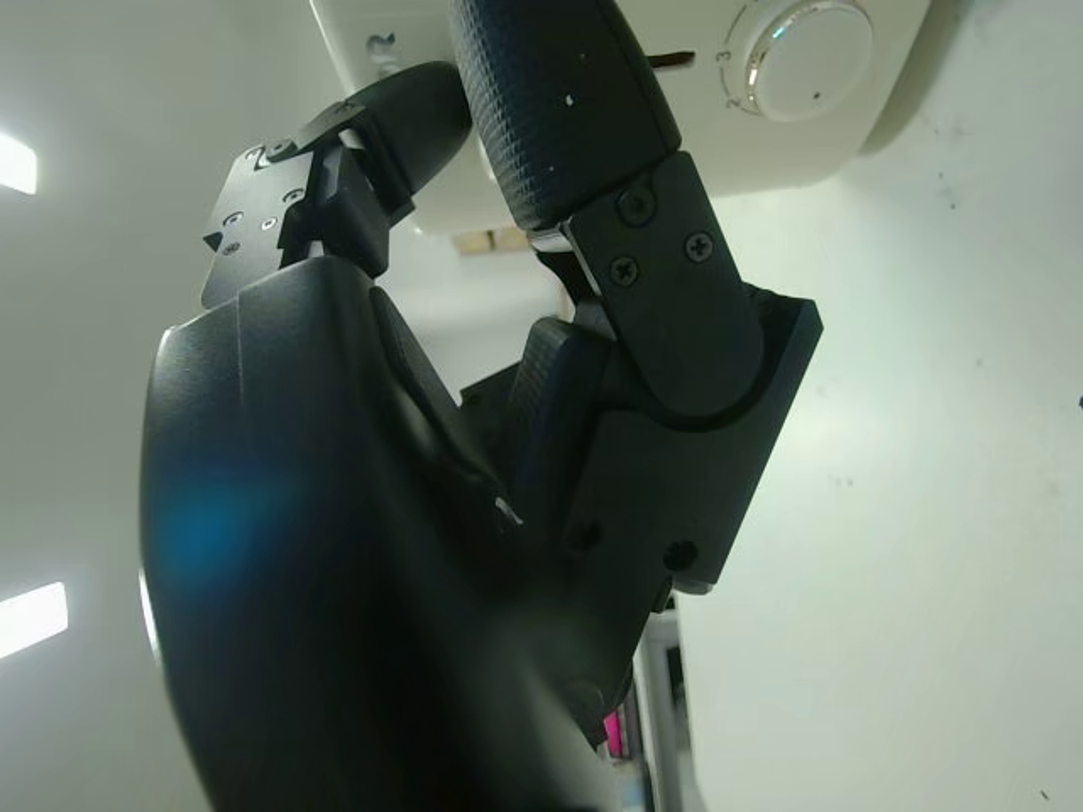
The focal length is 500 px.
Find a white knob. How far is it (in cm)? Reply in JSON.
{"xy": [809, 58], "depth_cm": 13.1}
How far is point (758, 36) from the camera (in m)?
0.131
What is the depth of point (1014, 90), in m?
0.127
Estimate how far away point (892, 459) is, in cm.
19.7
